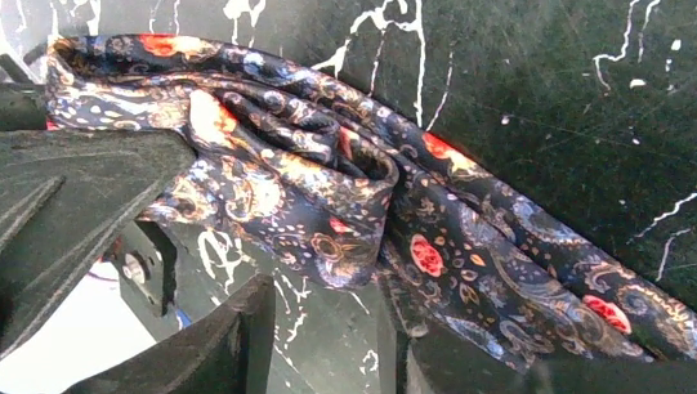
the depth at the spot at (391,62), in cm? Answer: 14.4 centimetres from the camera.
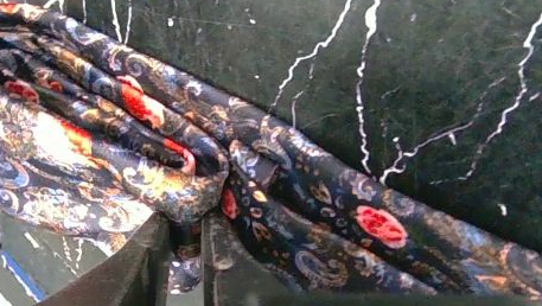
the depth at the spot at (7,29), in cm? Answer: 16.0 centimetres from the camera.
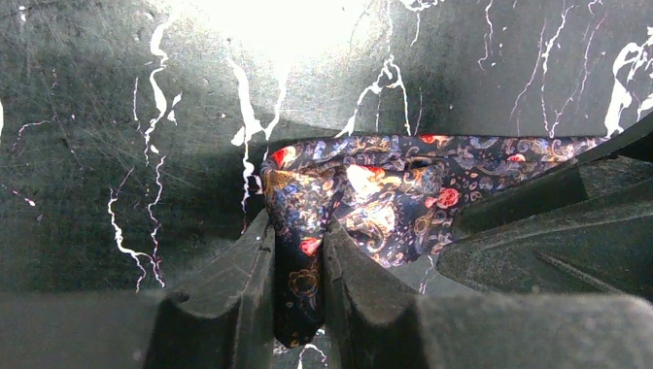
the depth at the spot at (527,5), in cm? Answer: 19.8 centimetres from the camera.
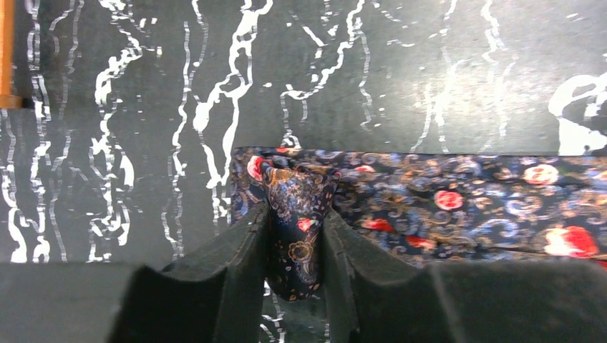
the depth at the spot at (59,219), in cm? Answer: 29.7 centimetres from the camera.
